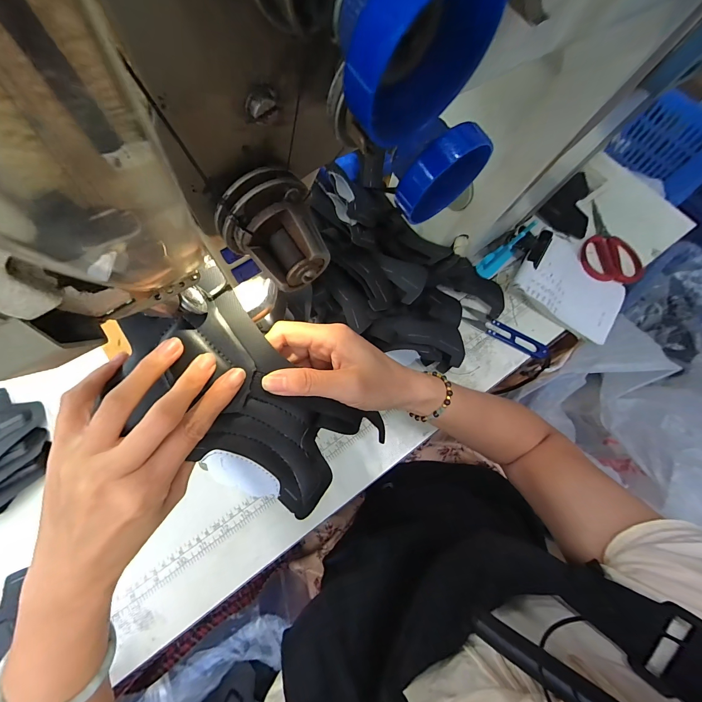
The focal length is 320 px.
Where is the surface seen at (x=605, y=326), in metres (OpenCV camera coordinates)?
(0.351, -0.034, 0.439)

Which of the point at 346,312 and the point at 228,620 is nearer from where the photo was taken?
the point at 346,312

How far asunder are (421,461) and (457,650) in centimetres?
37.0

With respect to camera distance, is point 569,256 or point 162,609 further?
point 569,256

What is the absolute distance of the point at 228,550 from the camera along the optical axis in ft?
1.117

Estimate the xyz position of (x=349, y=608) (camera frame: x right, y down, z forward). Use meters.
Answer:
(-0.001, 0.208, 0.257)

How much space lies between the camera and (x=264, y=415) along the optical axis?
21.8 centimetres

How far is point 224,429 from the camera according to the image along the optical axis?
0.209 m

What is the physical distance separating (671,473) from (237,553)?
2.046 ft

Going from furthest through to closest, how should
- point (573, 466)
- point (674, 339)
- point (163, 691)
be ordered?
point (674, 339)
point (163, 691)
point (573, 466)

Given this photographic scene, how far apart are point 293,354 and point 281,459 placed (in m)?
0.073

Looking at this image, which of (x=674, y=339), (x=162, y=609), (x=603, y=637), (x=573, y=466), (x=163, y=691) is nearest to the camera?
(x=603, y=637)

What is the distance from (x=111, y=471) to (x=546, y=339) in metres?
0.480

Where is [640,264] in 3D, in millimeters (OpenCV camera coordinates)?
(407, -121, 447)

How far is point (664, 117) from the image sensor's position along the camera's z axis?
903mm

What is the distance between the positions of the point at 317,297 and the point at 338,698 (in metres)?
0.314

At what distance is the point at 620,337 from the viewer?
599 millimetres

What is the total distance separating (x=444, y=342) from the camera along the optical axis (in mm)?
355

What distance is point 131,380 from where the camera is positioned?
177mm

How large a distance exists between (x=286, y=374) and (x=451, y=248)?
0.852 ft

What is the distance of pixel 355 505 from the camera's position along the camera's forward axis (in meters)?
0.541

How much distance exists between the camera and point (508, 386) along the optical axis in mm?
492

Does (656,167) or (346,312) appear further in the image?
(656,167)
